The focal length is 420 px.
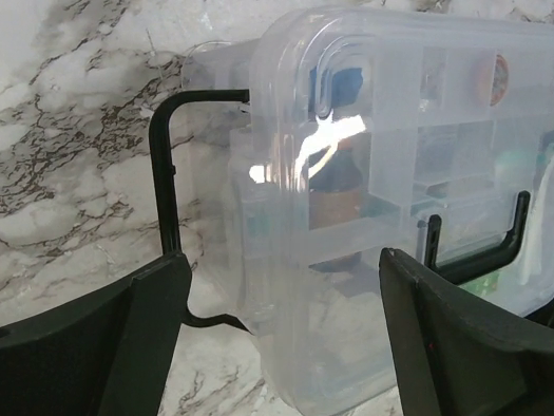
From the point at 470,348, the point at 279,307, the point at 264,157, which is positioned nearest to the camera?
the point at 470,348

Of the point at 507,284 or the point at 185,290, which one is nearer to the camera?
the point at 185,290

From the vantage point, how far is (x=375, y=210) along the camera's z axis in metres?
0.167

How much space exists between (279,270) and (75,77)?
0.497 feet

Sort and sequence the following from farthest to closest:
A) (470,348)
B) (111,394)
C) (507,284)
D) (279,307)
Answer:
(507,284), (279,307), (111,394), (470,348)

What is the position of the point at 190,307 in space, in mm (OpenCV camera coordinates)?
(-59, 68, 287)

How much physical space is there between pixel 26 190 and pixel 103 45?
86mm

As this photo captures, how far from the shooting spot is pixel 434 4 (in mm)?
312

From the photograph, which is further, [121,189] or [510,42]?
[121,189]

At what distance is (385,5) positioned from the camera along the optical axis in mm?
292

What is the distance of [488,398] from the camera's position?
0.210ft

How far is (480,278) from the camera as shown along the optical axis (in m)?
0.216

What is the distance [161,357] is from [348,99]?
0.339 feet

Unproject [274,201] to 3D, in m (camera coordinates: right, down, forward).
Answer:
(-0.001, -0.002, 0.148)

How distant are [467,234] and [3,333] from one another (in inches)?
7.35

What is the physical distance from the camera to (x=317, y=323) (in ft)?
0.558

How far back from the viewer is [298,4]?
0.860 feet

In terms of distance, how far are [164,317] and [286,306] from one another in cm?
5.4

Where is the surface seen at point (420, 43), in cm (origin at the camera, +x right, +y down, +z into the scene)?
(5.5, -6.3, 15.4)

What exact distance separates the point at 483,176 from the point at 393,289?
0.097m

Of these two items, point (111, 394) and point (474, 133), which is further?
point (474, 133)

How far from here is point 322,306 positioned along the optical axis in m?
0.169

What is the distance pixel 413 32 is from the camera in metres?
0.151
